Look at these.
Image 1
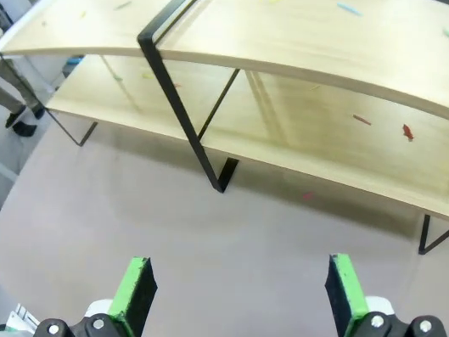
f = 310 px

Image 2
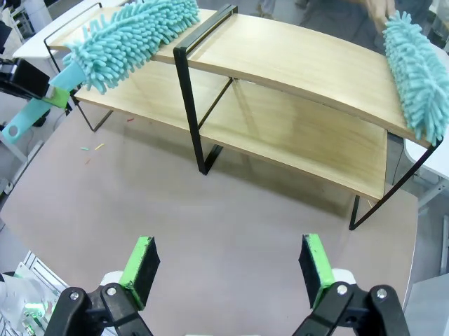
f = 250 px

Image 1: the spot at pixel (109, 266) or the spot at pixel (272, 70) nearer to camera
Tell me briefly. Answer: The spot at pixel (272, 70) is closest.
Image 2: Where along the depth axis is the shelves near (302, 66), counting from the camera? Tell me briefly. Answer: Roughly 344 mm from the viewpoint.
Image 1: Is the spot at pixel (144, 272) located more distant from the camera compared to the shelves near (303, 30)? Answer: no
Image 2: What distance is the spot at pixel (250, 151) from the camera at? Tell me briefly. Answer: About 485 mm from the camera.
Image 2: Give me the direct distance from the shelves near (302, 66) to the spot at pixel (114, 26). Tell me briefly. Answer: That's roughly 289 mm.
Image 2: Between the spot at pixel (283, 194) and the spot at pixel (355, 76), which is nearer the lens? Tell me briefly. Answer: the spot at pixel (355, 76)
